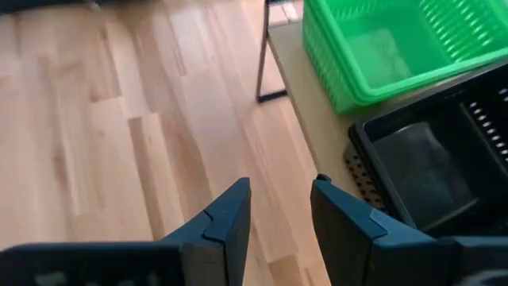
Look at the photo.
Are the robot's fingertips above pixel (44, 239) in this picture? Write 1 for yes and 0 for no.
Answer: 1
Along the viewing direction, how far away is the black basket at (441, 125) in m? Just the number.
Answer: 0.262
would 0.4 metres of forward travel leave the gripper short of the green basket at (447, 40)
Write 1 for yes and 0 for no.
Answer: 0
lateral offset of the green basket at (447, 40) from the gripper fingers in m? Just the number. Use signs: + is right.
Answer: 0.195
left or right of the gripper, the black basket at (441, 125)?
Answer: right
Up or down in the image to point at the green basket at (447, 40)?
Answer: up
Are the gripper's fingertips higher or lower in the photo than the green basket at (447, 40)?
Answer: lower
